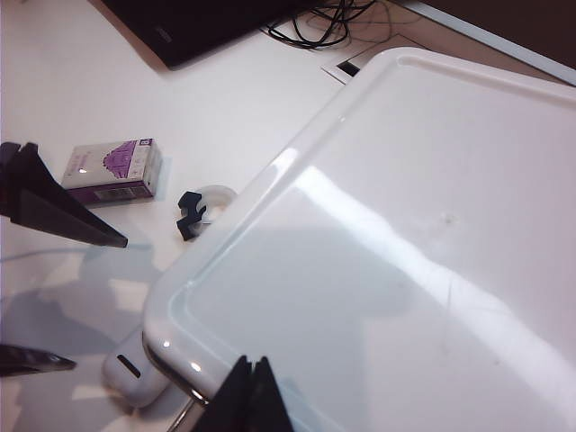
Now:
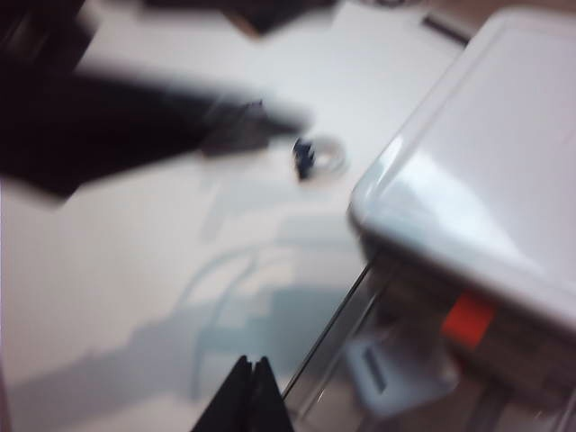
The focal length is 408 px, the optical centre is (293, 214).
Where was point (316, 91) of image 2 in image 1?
[219, 133]
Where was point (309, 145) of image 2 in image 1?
[199, 196]
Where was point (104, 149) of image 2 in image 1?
moved
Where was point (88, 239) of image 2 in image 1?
out of view
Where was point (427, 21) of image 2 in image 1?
[343, 65]
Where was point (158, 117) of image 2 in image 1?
moved
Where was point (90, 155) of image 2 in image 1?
moved
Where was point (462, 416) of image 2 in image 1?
out of view
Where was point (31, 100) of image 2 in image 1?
moved
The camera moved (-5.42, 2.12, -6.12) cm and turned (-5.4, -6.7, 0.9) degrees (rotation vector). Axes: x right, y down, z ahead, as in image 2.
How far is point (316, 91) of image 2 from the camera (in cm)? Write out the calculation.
In image 1: (219, 133)
Lens distortion: small
With the camera's turn undone = (219, 133) rotated by (5.4, 6.7, -0.9) degrees = (265, 94)
Shift in x = 265 - 316 = -51 px
Pixels from centre = 265 - 293 = -28 px
Depth = (focal length · move right - pixels from centre · move ahead) / shift = (408 · (-5.42) - (-28) · (-6.12)) / (-51) = (-2211.36 - 171.36) / (-51) = -2382.72 / (-51) = 46.7 cm
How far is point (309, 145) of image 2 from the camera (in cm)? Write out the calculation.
In image 1: (199, 196)
Lens distortion: small
With the camera's turn undone = (199, 196) rotated by (5.4, 6.7, -0.9) degrees = (247, 159)
Shift in x = 247 - 309 = -62 px
Pixels from centre = 247 - 293 = -46 px
Depth = (focal length · move right - pixels from centre · move ahead) / shift = (408 · (-5.42) - (-46) · (-6.12)) / (-62) = (-2211.36 - 281.52) / (-62) = -2492.88 / (-62) = 40.2 cm
